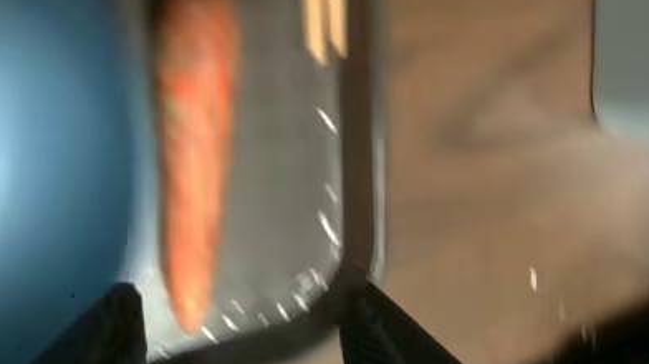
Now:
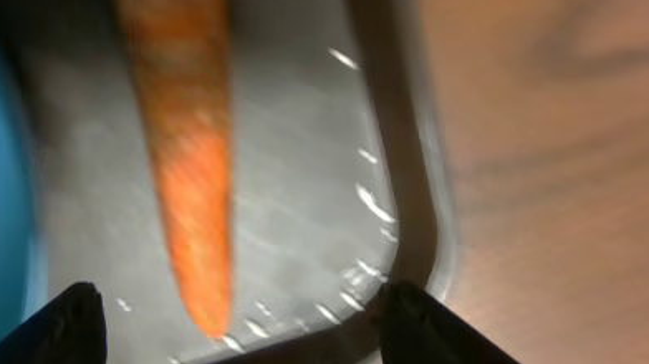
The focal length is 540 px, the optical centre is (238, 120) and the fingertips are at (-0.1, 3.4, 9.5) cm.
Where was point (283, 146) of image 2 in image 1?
[271, 180]
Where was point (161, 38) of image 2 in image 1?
[180, 98]
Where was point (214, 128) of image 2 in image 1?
[211, 173]
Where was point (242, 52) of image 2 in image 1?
[255, 107]
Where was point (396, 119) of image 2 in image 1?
[354, 169]
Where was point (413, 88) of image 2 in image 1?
[369, 148]
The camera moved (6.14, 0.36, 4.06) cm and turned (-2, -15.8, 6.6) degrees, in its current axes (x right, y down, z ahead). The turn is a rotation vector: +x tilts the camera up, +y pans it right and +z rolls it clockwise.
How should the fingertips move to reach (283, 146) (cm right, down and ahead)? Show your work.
Match in image 1: (271, 180)
Lens distortion: small
With the camera's turn undone = (271, 180) rotated by (2, 15.8, -6.6) degrees = (433, 151)
Parallax in x = 433 - 283 = 150 px
Pixels from centre = 433 - 238 = 195 px
Depth = (focal length * move right - pixels from centre * move ahead) / parallax = (540 * 6.14 - 195 * 4.06) / 150 = (3315.6 - 791.7) / 150 = 2523.9 / 150 = 16.8 cm
Right of the camera = (x - centre x) * depth / focal length = (283 - 238) * 16.8 / 540 = 1.4 cm
Down from the camera = (y - centre y) * depth / focal length = (146 - 120) * 16.8 / 540 = 0.8 cm
Offset = (right, down, depth) - fingertips = (1.4, 0.8, 16.8) - (-0.1, 3.4, 9.5) = (1.5, -2.6, 7.3) cm
Would closing now pinch that exact spot? no
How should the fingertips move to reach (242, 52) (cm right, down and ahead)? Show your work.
Match in image 1: (255, 107)
Lens distortion: small
With the camera's turn undone = (255, 107) rotated by (2, 15.8, -6.6) degrees = (406, 76)
Parallax in x = 406 - 242 = 164 px
Pixels from centre = 406 - 238 = 168 px
Depth = (focal length * move right - pixels from centre * move ahead) / parallax = (540 * 6.14 - 168 * 4.06) / 164 = (3315.6 - 682.08) / 164 = 2633.52 / 164 = 16.1 cm
Right of the camera = (x - centre x) * depth / focal length = (242 - 238) * 16.1 / 540 = 0.1 cm
Down from the camera = (y - centre y) * depth / focal length = (52 - 120) * 16.1 / 540 = -2.0 cm
Offset = (right, down, depth) - fingertips = (0.1, -2.0, 16.1) - (-0.1, 3.4, 9.5) = (0.2, -5.4, 6.6) cm
Would closing now pinch that exact spot? no
